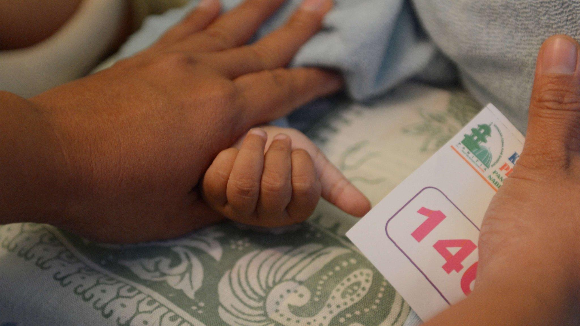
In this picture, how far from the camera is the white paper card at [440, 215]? It's about 19 cm away.
